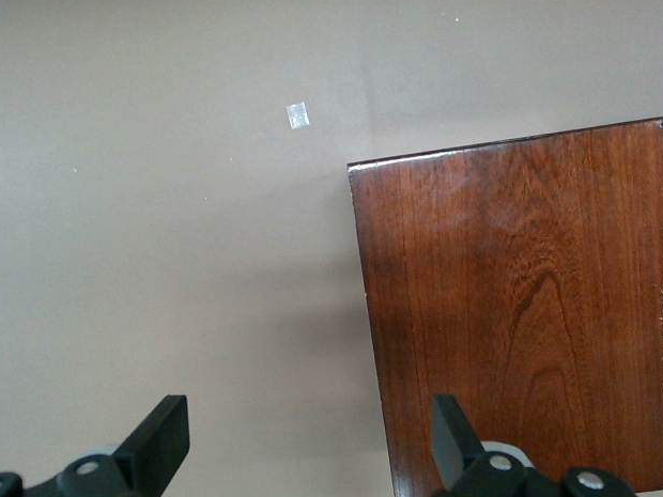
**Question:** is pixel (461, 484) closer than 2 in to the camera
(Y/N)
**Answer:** N.

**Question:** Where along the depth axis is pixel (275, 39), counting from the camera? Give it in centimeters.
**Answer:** 52.2 cm.

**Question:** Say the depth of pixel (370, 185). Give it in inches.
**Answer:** 13.5 in.

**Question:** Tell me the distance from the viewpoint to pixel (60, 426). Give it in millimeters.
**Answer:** 643 mm.

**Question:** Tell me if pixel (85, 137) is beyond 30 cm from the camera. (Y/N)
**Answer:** Y.

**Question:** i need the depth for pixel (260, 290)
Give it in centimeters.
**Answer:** 58.5 cm.

